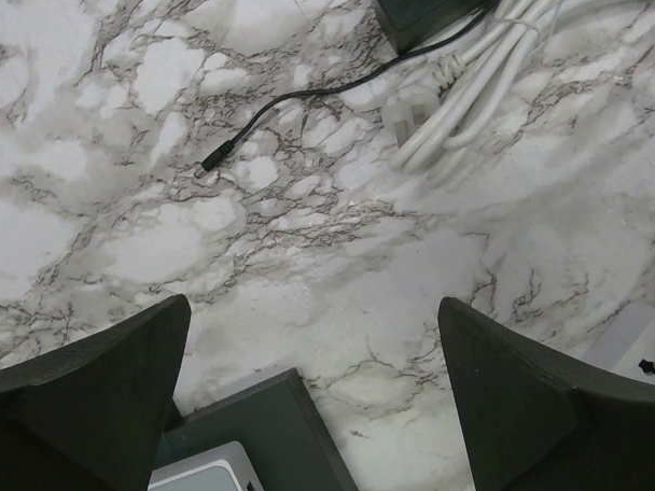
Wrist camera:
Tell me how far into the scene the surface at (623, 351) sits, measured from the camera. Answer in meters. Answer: 0.232
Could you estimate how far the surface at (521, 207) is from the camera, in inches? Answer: 10.3
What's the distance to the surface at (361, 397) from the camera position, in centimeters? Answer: 29.1
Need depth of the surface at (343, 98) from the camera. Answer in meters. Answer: 0.277
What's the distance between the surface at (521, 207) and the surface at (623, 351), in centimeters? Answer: 9.9
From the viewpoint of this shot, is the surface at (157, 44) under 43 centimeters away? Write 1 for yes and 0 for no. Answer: 1
